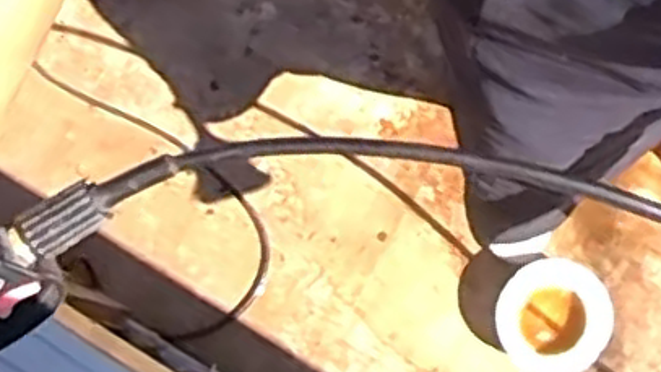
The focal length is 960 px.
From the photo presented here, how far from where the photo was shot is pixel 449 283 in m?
1.261

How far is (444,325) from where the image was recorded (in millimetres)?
1266

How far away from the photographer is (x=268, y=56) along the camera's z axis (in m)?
1.348

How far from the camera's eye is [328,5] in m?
1.335

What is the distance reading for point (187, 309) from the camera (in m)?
1.270

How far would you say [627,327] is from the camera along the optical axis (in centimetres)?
122.6

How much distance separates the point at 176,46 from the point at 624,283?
69.4 cm

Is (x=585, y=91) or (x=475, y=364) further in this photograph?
(x=475, y=364)

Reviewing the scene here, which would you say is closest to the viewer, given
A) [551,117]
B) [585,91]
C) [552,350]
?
[585,91]

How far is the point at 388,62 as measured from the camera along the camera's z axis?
133.2 centimetres

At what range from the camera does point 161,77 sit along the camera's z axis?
1348 mm

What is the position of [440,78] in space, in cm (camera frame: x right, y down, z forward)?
(15.5, -15.1, 133.5)

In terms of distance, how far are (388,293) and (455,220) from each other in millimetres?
134

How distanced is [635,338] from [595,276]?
95 mm

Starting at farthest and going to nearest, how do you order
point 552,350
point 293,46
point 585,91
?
point 293,46
point 552,350
point 585,91

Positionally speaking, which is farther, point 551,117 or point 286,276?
point 286,276

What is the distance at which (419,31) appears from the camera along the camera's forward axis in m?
1.328

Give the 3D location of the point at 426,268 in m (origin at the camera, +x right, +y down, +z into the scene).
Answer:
(0.128, 0.111, 1.273)

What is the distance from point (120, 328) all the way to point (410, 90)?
500mm

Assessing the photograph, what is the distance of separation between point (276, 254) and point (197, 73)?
0.278 metres

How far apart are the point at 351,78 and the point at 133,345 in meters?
0.458

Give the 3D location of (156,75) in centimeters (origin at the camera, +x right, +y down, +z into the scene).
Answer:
(-23.9, -15.3, 134.5)

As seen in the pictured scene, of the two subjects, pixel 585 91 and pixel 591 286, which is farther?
pixel 591 286
